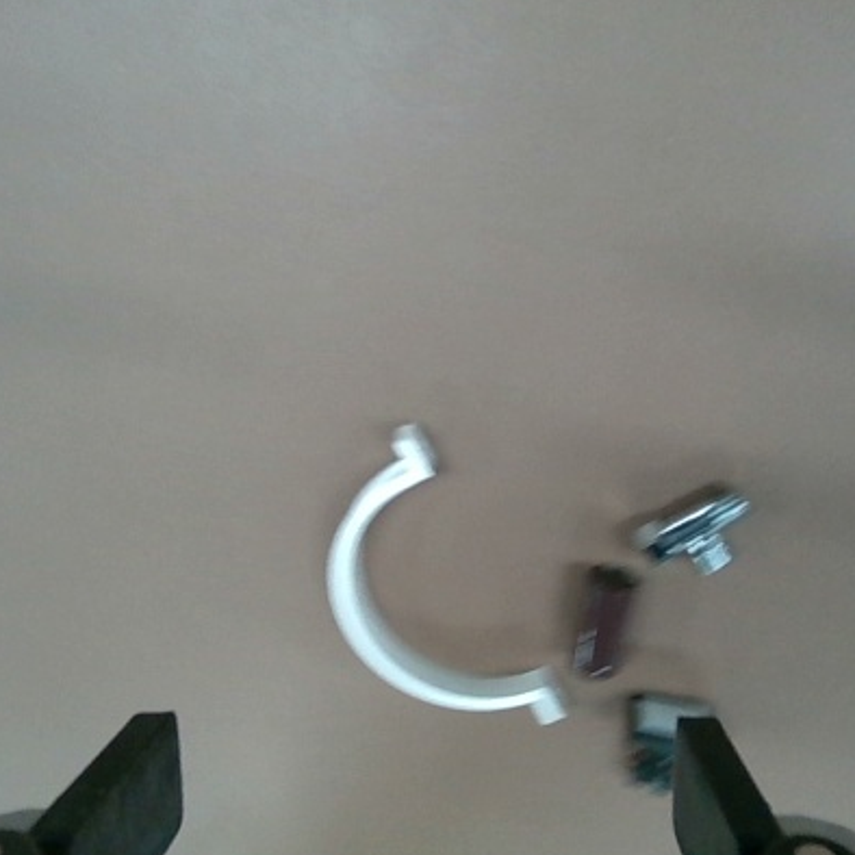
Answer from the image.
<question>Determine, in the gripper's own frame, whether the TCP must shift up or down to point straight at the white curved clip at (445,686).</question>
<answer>Down.</answer>
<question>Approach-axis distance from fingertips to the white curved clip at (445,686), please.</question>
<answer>34.0 cm.</answer>
